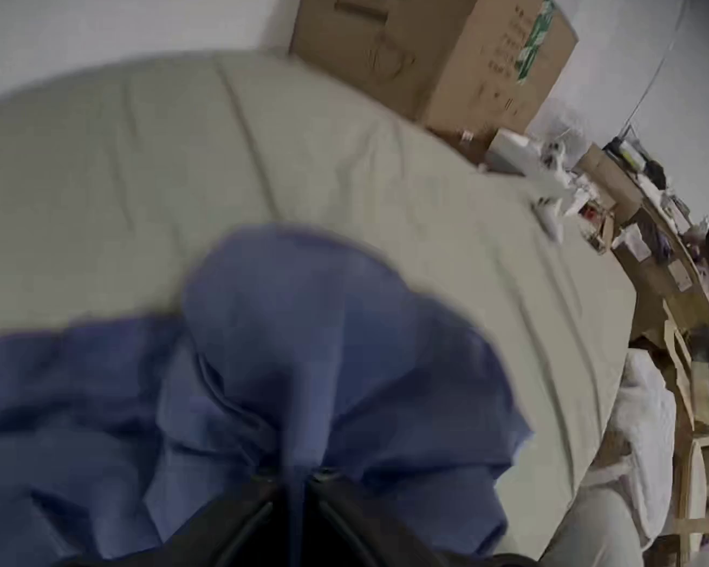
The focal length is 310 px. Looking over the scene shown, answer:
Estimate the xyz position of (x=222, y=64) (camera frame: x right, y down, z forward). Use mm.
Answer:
(-269, -523, 558)

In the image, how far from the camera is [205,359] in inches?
5.18

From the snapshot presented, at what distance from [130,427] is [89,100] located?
1.776ft

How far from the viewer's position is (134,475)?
0.098 m

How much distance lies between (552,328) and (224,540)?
379 mm

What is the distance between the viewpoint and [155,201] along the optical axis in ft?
0.727

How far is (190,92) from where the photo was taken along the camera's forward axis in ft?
1.310

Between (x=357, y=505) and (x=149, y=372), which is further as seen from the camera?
(x=149, y=372)

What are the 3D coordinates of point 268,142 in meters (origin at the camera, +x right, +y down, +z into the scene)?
(-0.096, -0.173, 0.341)

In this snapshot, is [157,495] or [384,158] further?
[384,158]

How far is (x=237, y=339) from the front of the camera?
133 mm

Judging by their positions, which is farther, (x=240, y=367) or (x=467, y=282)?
(x=467, y=282)

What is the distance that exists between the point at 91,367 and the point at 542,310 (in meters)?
0.428

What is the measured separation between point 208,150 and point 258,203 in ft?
0.357

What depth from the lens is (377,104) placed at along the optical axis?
62.3cm

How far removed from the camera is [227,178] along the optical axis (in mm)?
270

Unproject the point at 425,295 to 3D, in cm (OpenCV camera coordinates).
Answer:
(6.1, 0.9, 26.0)

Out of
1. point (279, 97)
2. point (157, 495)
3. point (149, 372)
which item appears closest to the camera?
point (157, 495)

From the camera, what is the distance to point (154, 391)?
0.421ft

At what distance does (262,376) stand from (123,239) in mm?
165

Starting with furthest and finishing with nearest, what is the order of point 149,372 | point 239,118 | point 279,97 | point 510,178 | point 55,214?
1. point 510,178
2. point 279,97
3. point 239,118
4. point 55,214
5. point 149,372

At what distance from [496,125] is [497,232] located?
0.553 meters

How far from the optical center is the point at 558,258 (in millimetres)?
464
